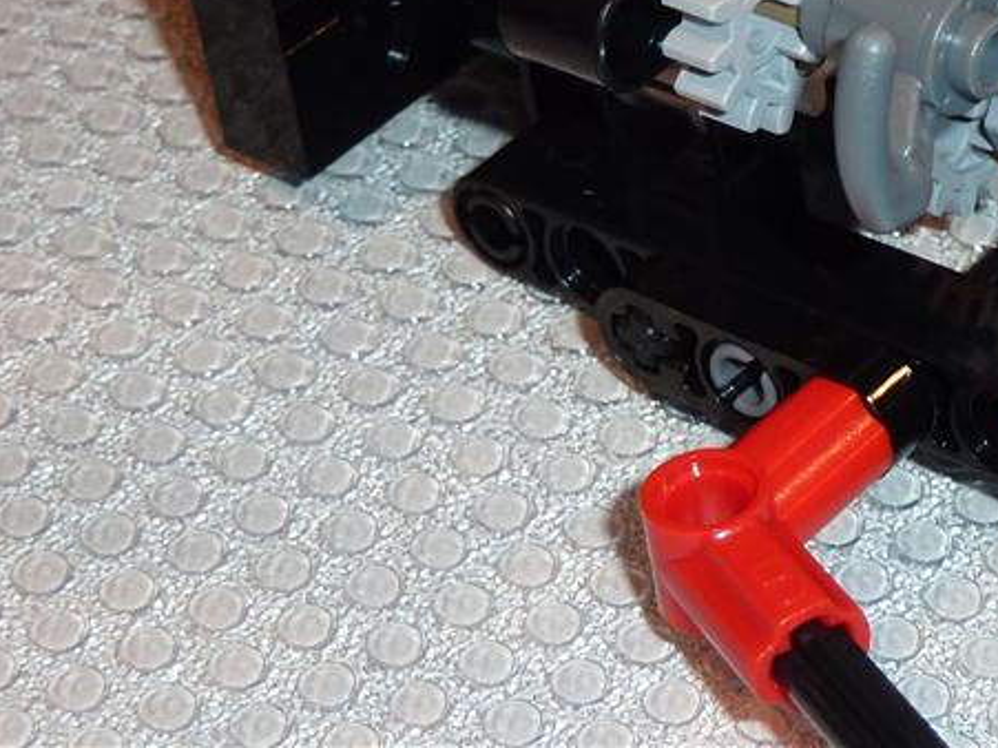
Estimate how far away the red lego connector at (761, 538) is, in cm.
23.7
